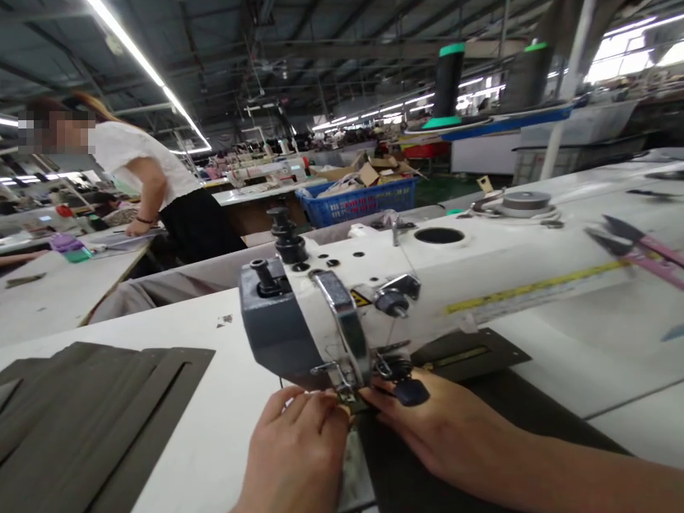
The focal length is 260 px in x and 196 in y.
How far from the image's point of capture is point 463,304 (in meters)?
0.171

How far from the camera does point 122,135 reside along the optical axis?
2.555 feet

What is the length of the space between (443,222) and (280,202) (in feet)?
6.112

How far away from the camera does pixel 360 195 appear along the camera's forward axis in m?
1.381

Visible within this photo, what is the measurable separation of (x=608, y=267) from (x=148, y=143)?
1270 mm

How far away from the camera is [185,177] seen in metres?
0.943

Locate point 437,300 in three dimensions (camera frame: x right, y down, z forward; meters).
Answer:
(0.056, 0.034, 0.164)

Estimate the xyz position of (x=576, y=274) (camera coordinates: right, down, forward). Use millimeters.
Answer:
(150, 15, 188)

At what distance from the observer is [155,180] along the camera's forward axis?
2.952ft

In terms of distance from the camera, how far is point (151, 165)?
86.5cm

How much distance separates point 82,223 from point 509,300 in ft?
7.576

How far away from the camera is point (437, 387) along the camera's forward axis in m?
0.245

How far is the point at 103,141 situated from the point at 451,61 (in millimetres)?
1107

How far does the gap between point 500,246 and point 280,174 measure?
1.845 metres

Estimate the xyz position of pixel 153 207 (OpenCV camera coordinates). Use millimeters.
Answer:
(-789, -275, 976)

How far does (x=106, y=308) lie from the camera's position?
635mm

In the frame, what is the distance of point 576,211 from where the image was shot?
0.187 meters
